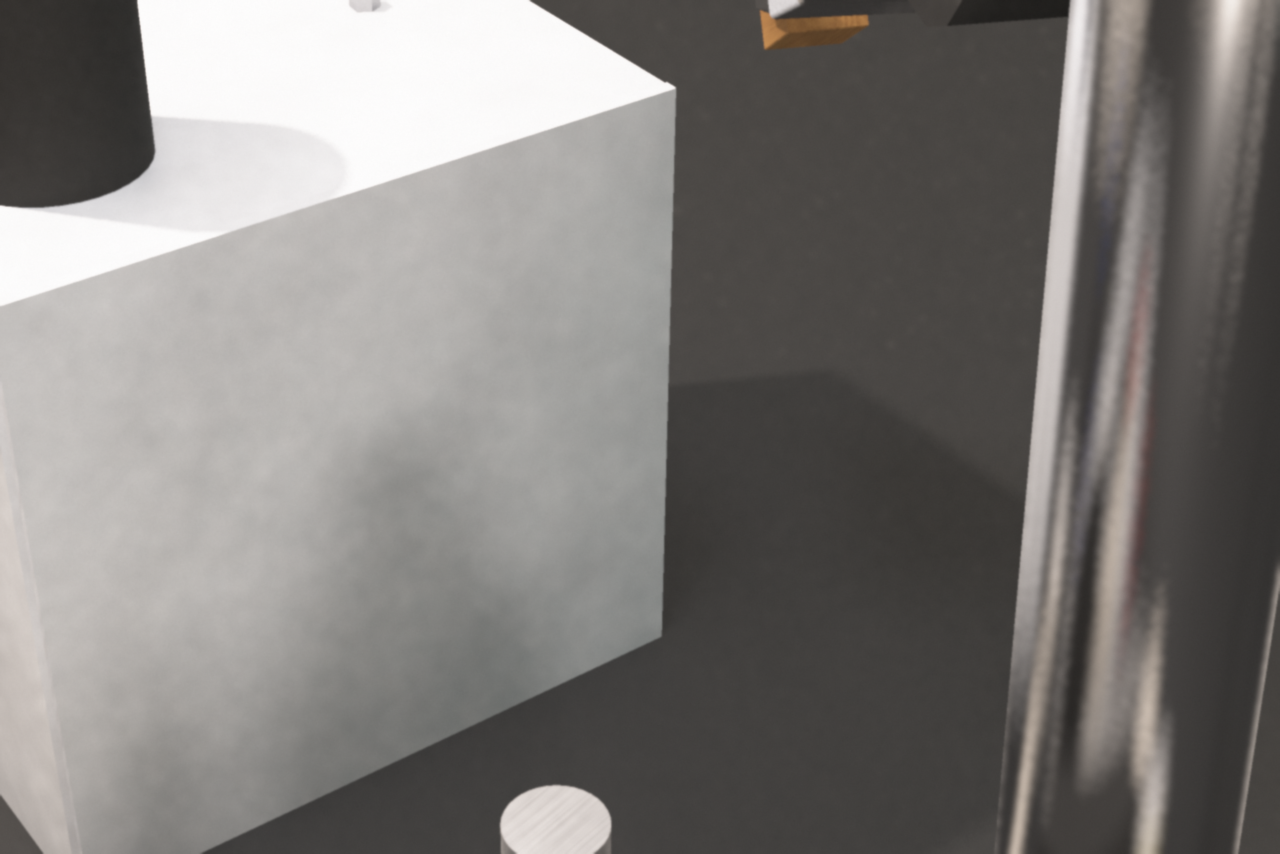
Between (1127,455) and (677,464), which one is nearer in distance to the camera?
(1127,455)

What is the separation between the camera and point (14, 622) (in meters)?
0.945

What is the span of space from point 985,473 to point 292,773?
44.8cm

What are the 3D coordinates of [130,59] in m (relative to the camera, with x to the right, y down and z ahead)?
(-0.199, -0.144, 0.899)

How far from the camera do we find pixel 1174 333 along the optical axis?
624 millimetres

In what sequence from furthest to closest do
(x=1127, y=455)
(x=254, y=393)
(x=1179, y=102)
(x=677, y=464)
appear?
(x=677, y=464), (x=254, y=393), (x=1127, y=455), (x=1179, y=102)

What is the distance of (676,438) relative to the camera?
1.317 m

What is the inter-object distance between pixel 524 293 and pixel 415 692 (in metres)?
0.207

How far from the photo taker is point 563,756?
1097 mm

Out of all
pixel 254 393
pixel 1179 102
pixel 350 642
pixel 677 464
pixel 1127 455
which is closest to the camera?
pixel 1179 102

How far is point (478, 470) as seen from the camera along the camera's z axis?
1034 mm

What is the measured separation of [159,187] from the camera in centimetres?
91.7

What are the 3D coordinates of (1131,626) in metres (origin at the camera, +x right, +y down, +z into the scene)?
(0.144, 0.058, 0.672)

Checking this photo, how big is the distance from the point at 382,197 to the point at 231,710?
9.65 inches

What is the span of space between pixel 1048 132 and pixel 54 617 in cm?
93.2

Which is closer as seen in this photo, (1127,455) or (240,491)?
(1127,455)

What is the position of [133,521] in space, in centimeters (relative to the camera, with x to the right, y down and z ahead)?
(-20.4, 3.8, 92.7)

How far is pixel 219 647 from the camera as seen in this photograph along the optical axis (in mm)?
988

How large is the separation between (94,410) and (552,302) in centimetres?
21.8

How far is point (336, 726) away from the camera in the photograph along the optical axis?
3.466 ft

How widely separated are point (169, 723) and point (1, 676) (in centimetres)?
7.6

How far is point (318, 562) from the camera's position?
1000mm
